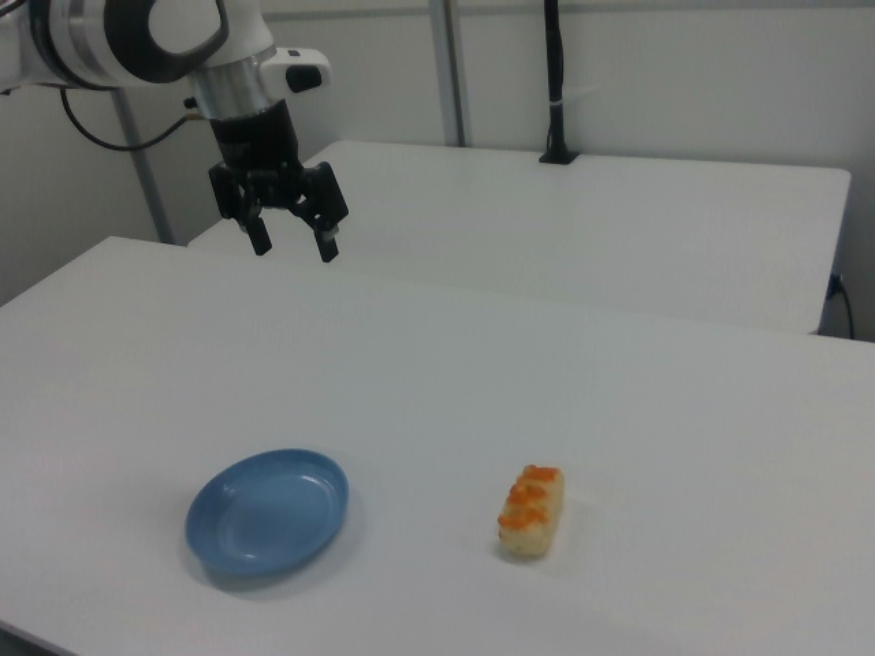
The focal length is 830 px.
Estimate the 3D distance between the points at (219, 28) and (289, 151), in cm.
14.2
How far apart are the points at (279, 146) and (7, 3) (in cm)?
25.1
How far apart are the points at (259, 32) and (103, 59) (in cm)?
14.8
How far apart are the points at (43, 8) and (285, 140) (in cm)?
22.8
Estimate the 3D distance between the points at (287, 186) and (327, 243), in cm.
7.0
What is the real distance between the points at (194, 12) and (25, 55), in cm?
15.2
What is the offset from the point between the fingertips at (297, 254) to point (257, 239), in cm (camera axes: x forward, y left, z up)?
0.7, 4.4, 1.7
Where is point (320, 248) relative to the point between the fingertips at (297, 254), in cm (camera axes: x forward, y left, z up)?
-4.0, -3.1, 0.4
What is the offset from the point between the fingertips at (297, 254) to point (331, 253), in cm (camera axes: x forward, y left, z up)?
-3.7, -4.1, -0.2
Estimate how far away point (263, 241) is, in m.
0.91
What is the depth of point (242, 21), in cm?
73.3
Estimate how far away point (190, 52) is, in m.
0.68
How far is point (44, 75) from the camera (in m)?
0.71
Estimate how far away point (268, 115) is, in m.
0.79
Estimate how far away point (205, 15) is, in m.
0.68
